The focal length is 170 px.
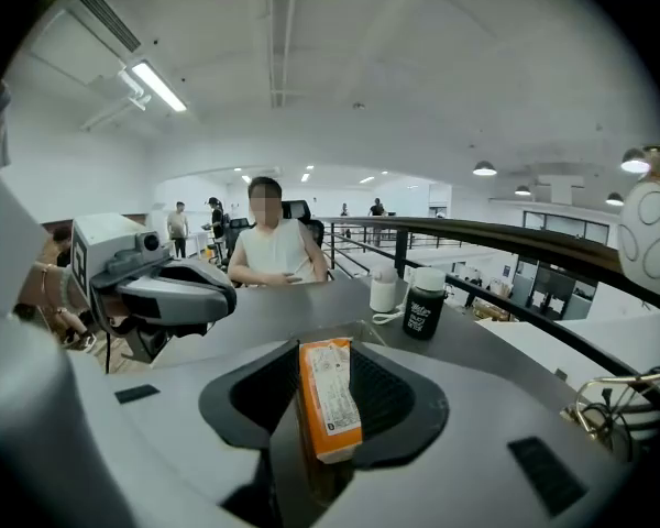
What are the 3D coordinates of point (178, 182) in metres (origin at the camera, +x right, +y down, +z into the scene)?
(-3.684, -2.022, 2.943)

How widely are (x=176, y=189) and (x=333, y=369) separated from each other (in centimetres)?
501.8

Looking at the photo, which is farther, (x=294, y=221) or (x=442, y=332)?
(x=294, y=221)

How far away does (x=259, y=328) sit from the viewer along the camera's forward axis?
0.391 m

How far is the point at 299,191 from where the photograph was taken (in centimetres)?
448.6

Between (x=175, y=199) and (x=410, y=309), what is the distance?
5.034 meters

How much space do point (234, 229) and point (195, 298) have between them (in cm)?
301.4

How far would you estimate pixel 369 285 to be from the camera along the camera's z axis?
65.9cm

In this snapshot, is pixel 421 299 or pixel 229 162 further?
pixel 229 162

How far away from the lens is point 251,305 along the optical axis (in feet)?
1.648

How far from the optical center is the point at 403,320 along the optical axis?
387mm

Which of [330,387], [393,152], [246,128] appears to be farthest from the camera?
[393,152]

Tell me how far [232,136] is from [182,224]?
231.7cm

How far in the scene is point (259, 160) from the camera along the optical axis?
2.798m

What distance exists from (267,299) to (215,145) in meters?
3.736

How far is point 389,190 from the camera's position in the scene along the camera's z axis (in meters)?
4.853

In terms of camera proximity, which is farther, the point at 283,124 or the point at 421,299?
the point at 283,124

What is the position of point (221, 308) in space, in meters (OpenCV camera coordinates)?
(-0.082, 0.034, 0.110)

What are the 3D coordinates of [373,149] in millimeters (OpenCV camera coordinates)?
(944, -2450, 3099)

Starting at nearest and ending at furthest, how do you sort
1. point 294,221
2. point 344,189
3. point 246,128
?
point 294,221, point 246,128, point 344,189

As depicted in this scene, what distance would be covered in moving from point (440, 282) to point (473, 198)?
6508 millimetres

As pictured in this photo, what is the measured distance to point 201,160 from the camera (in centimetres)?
249.9

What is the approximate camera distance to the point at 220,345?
1.031ft
